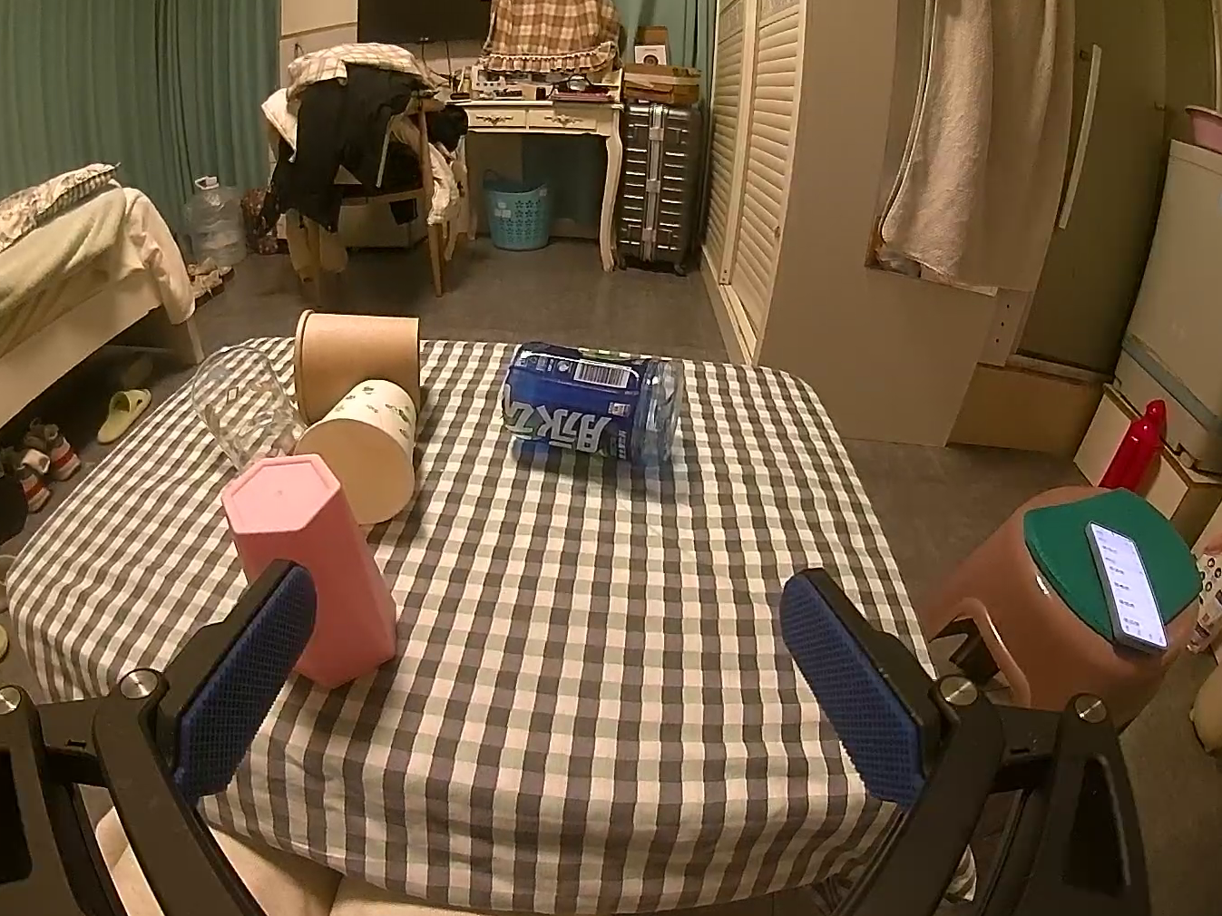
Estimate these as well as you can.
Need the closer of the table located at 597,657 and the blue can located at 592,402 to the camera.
The table, by the look of it.
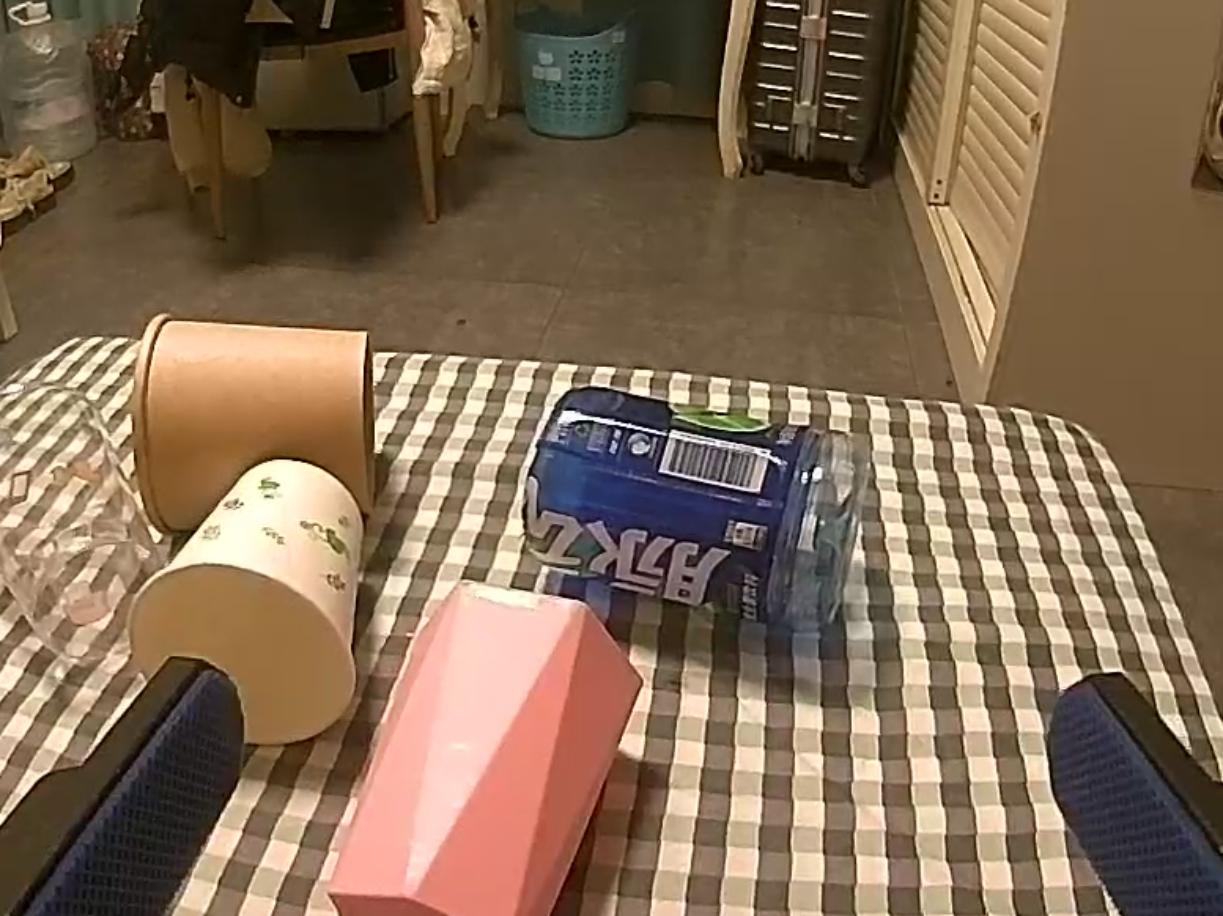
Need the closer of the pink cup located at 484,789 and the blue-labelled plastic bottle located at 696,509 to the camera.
The pink cup, by the look of it.
